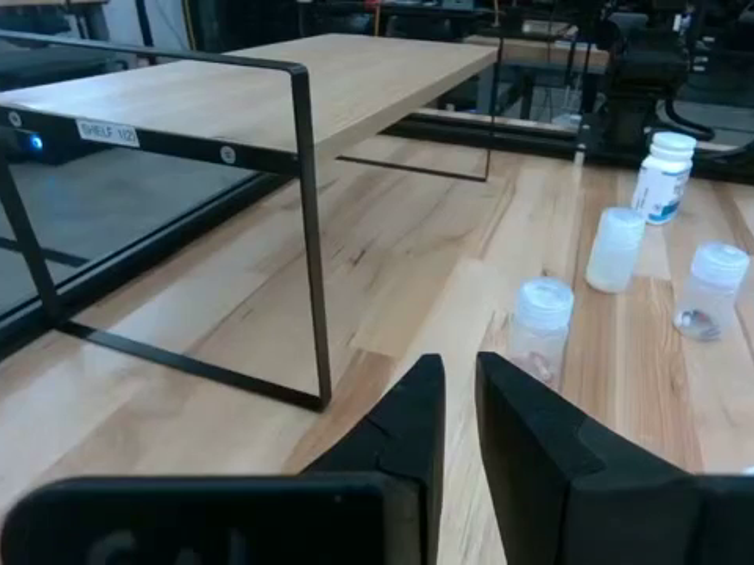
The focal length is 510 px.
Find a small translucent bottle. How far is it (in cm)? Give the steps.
Position in the image: (706, 308)
Opposite edges: (695, 337), (727, 245)
Size in pixels = √((727 - 695)² + (337 - 245)²) = 97 px
Actual size ≈ 6.8 cm
Depth = focal length · actual size / size in pixels = 510 · 6.8 / 97 = 35.8 cm
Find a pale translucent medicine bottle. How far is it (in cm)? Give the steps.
Position in the image: (666, 167)
Opposite edges: (648, 220), (677, 134)
Size in pixels = √((677 - 648)² + (220 - 134)²) = 91 px
Actual size ≈ 8.7 cm
Depth = focal length · actual size / size in pixels = 510 · 8.7 / 91 = 48.8 cm
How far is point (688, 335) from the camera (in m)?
0.365
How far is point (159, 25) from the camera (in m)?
3.497
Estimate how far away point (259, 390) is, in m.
0.299
